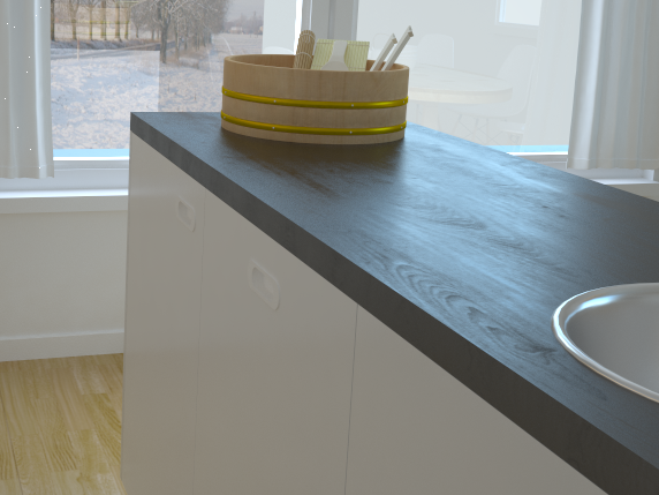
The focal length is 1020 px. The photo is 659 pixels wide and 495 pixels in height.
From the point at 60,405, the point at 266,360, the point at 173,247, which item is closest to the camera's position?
the point at 266,360

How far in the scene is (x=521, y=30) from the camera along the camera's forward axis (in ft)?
12.4

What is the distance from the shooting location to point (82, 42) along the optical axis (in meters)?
3.17

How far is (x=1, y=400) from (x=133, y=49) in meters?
1.17

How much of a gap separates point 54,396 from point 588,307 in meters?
2.28

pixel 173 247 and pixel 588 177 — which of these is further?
pixel 588 177

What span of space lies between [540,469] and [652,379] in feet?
1.10

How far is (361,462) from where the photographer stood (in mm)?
1131

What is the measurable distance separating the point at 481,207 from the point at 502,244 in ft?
0.67

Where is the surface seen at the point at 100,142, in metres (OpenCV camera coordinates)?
(-0.75, -0.34, 3.28)

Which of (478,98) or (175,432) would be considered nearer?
(175,432)

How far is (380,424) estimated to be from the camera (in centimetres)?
108

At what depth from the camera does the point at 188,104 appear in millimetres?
3366

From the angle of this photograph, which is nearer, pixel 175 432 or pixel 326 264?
pixel 326 264

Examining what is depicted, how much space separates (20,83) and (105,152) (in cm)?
42

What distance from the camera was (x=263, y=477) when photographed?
4.71 feet

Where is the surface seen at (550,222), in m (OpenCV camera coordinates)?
(0.29, -0.04, 1.38)

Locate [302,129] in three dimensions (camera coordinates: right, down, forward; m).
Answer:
(-0.05, -0.22, 1.89)

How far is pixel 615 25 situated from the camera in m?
3.74

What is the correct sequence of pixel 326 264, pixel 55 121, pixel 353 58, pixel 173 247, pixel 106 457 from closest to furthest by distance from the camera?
pixel 326 264 → pixel 173 247 → pixel 353 58 → pixel 106 457 → pixel 55 121

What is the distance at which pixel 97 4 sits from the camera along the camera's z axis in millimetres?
3159

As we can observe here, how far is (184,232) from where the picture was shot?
1780 mm

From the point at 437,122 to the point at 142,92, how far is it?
1.11 metres
